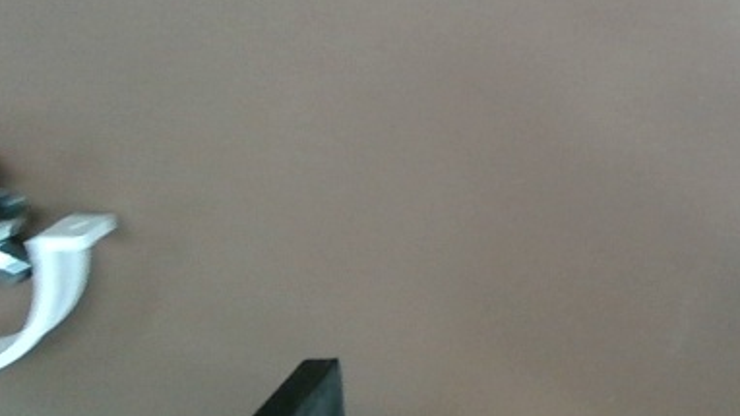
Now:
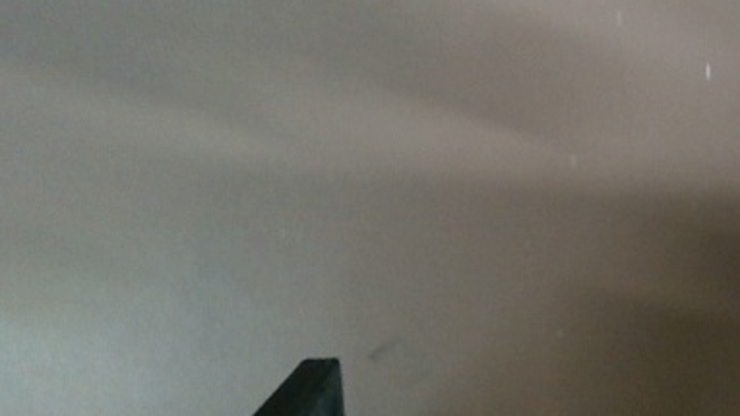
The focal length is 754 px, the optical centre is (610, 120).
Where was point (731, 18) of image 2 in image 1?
[670, 412]
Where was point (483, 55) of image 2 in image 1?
[530, 401]
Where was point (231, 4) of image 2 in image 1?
[395, 347]
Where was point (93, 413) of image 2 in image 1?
out of view
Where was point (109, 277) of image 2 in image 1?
out of view
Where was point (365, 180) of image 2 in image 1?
out of view
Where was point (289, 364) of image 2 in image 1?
out of view
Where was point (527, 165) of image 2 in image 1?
out of view
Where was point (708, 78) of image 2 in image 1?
out of view
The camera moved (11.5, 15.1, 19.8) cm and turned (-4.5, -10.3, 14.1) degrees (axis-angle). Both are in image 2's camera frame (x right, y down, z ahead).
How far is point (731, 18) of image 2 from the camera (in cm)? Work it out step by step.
Match in image 1: (670, 412)
Lens distortion: small
With the camera's turn undone = (670, 412) rotated by (4.5, 10.3, -14.1) degrees = (869, 316)
Disparity in y = 316 − 18 = 298 px
Pixels from centre = 316 − 120 = 196 px
Depth = (focal length × move down − pixels from centre × move ahead) / disparity = (754 × 15.1 − 196 × 19.8) / 298 = (11385.4 − 3880.8) / 298 = 7504.6 / 298 = 25.2 cm
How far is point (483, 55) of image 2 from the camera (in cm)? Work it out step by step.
Match in image 1: (530, 401)
Lens distortion: small
With the camera's turn undone = (530, 401) rotated by (4.5, 10.3, -14.1) degrees = (727, 331)
Disparity in y = 331 − 55 = 276 px
Pixels from centre = 331 − 120 = 211 px
Depth = (focal length × move down − pixels from centre × move ahead) / disparity = (754 × 15.1 − 211 × 19.8) / 276 = (11385.4 − 4177.8) / 276 = 7207.6 / 276 = 26.1 cm
